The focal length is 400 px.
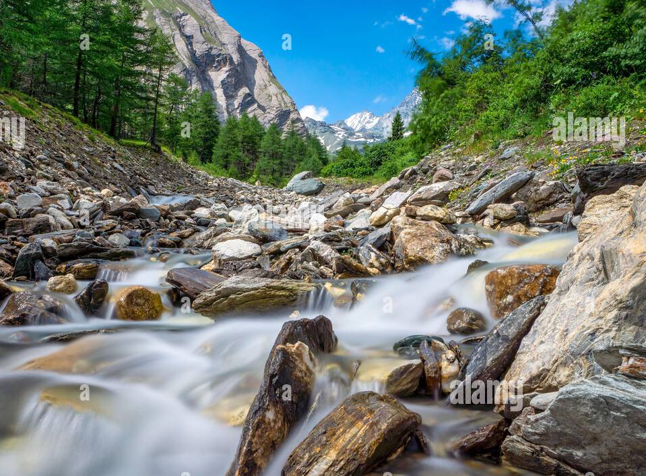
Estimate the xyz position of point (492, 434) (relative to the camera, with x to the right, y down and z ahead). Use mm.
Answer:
(1439, 1692, 3499)

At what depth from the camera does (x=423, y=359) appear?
4.75 metres

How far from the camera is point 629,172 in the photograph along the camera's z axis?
27.0 feet

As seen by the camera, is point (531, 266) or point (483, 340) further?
point (531, 266)

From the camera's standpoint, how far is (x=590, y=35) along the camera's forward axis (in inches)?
591

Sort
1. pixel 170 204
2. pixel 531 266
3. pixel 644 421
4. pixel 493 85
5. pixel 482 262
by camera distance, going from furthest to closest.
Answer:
pixel 493 85 > pixel 170 204 > pixel 482 262 > pixel 531 266 > pixel 644 421

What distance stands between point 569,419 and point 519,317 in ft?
5.65

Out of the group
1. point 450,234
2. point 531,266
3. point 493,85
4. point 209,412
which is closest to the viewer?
point 209,412

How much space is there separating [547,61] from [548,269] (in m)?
14.4

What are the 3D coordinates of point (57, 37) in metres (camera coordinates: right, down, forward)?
(-19.25, -14.47, 27.36)

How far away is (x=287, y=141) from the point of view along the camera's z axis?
256ft

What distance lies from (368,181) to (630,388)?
36634 mm

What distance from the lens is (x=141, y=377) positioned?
510 centimetres

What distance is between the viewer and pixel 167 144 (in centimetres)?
6074

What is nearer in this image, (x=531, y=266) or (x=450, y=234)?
(x=531, y=266)

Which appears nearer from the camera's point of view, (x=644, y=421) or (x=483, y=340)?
(x=644, y=421)

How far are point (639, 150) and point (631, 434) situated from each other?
9.61 metres

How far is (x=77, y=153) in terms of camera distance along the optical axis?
65.9 feet

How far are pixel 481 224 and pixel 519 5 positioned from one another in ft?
55.3

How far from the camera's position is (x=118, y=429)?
13.2 ft

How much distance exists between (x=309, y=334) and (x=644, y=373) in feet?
10.1

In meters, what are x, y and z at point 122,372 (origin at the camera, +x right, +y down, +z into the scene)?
(-2.76, 1.84, 5.13)

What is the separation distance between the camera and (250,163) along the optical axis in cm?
7701
